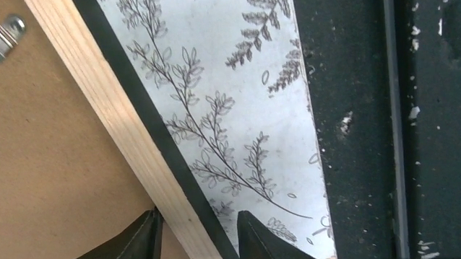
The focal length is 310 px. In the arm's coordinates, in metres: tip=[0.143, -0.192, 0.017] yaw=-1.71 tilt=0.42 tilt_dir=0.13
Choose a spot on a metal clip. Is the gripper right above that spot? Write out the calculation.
Metal clip: at (6, 34)
Spot straight below the gripper: (200, 214)
Gap right in the image ≈ -0.074 m
Gap up in the image ≈ 0.079 m
Image right, in the arm's axes = (cos(yaw), sin(yaw)) = (cos(-1.71), sin(-1.71)) = (-0.139, -0.990)
Image up, in the arm's axes = (-sin(yaw), cos(yaw)) = (0.990, -0.139)
Move = gap right × image right + gap up × image up = -0.074 × (-0.139, -0.990) + 0.079 × (0.990, -0.139) = (0.088, 0.062) m
New position = tip + move = (0.143, -0.192) + (0.088, 0.062) = (0.231, -0.130) m
Length of the move = √(0.088² + 0.062²) = 0.108 m
Lined up (within 0.02 m)? 0.108 ≥ 0.02, so no
